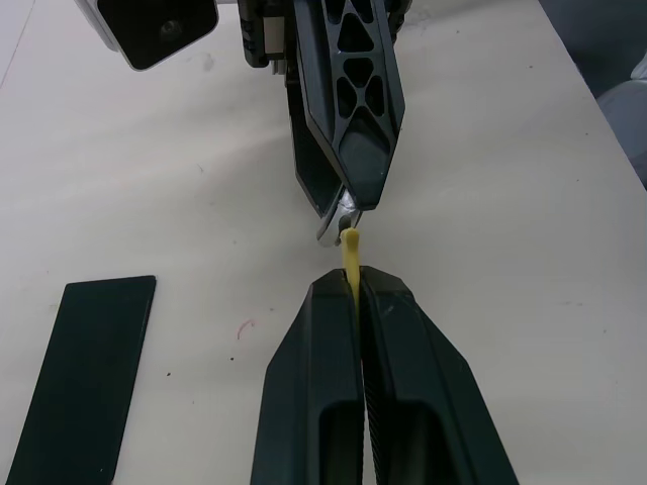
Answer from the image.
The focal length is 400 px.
Find the depth of the spot at pixel (177, 346). No need to be exact. ~193 mm
Pick the farther one: the spot at pixel (218, 141) or the spot at pixel (625, 172). The spot at pixel (218, 141)
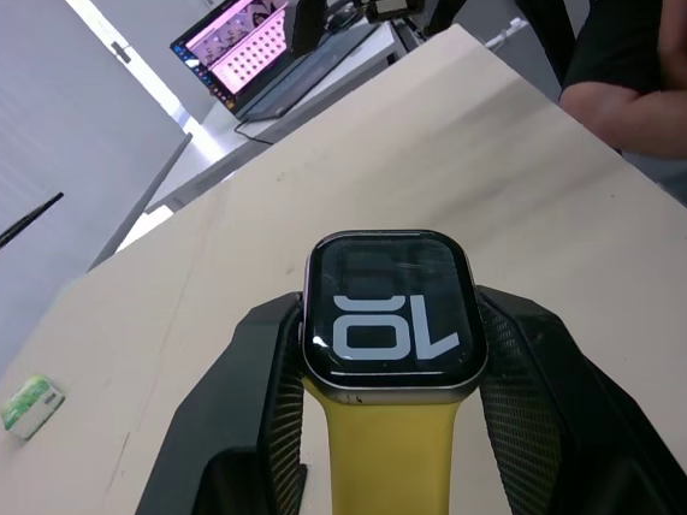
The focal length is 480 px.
Find the depth of the spot at pixel (483, 94). No need to be exact. ~487 mm
Pick the farther one: the spot at pixel (623, 49) or the spot at pixel (92, 503). The spot at pixel (623, 49)
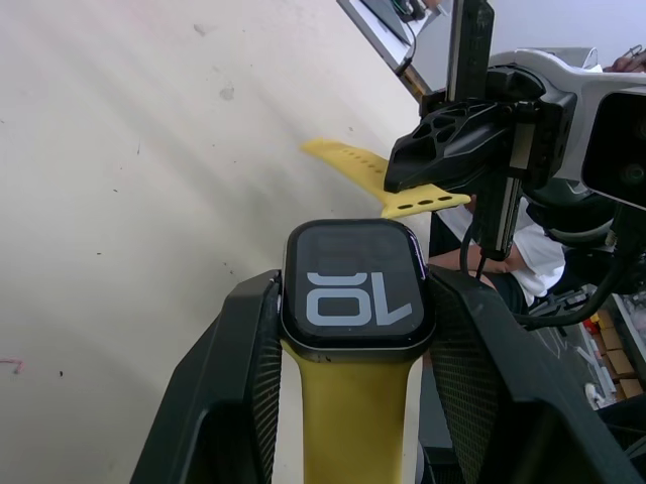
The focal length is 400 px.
Find the depth of the spot at pixel (627, 198). No need to be exact. ~148 mm
Pick the farther one: the spot at pixel (281, 112) or the spot at pixel (544, 140). The spot at pixel (281, 112)
